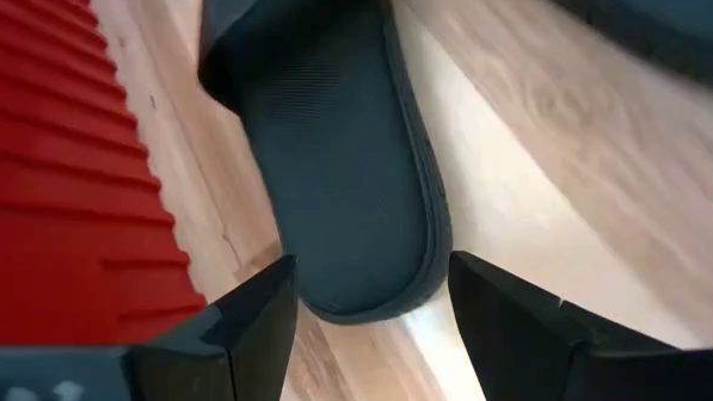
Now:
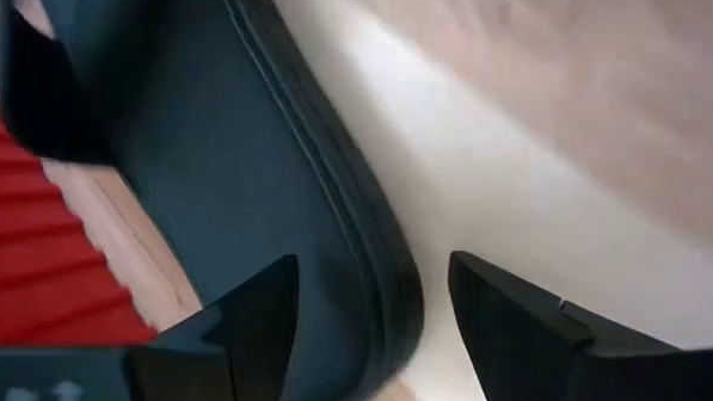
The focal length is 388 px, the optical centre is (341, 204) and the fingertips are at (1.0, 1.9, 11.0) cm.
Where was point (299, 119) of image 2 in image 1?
[411, 121]
